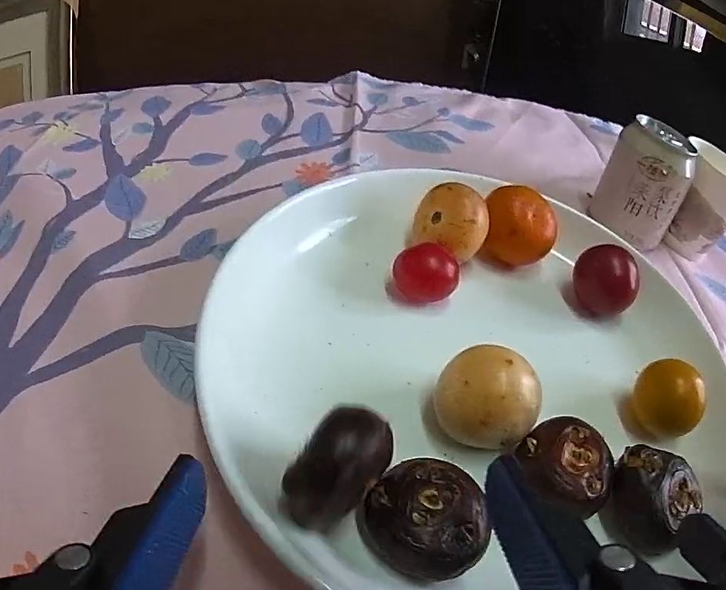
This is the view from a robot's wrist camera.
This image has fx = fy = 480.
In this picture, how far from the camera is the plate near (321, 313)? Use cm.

21.5 cm

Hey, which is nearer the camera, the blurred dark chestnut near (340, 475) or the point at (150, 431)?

The blurred dark chestnut near (340, 475)

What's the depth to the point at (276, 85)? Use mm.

410 mm

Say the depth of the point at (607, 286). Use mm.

231 mm

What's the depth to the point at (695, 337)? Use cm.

21.7 cm

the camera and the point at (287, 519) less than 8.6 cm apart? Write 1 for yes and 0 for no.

0

